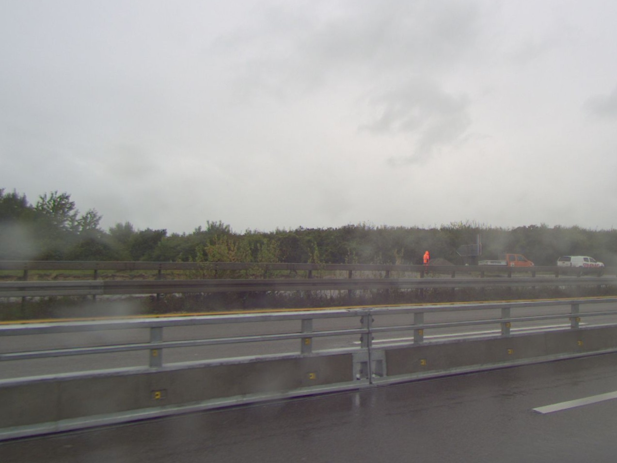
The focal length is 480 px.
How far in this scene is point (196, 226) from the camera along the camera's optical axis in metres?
71.2

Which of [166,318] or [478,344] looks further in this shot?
[166,318]

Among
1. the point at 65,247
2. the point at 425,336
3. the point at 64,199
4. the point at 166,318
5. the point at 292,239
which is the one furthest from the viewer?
the point at 292,239

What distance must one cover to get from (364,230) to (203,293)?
4979 cm

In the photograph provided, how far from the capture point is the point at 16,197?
51.8 meters

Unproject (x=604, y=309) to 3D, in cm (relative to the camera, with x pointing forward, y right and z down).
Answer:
(758, 501, 126)

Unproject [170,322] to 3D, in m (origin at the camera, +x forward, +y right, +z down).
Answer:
(9.20, -2.54, 1.64)

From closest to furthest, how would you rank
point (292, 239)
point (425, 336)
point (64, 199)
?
point (425, 336) < point (64, 199) < point (292, 239)

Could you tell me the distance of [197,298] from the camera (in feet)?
40.8

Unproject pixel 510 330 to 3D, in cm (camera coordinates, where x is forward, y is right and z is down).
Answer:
(627, 278, 130)

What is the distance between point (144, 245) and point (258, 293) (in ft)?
210

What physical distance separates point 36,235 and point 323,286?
42.6 m

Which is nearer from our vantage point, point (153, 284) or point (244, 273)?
point (153, 284)

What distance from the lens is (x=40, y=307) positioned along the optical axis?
10903 millimetres

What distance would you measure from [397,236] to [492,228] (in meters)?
12.2

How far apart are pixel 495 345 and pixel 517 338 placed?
1.17 ft

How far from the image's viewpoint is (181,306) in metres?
11.8

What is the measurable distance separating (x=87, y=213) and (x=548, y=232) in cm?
5329

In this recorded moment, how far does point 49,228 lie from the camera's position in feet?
165

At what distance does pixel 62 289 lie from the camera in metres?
10.8

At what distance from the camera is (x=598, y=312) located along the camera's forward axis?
6.84m

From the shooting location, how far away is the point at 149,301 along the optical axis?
11.9 meters

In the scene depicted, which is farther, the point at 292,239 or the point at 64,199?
the point at 292,239
